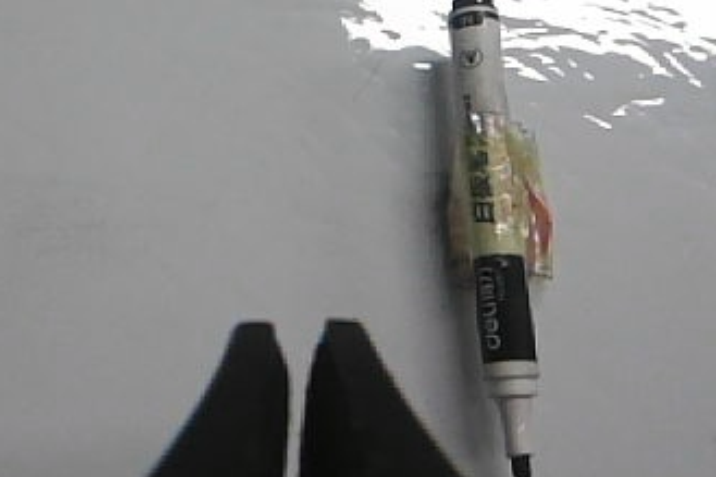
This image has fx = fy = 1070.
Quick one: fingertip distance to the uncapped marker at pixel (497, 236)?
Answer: 0.18 m
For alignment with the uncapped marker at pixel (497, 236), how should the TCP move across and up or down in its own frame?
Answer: 0.06 m to the right / 0.07 m down
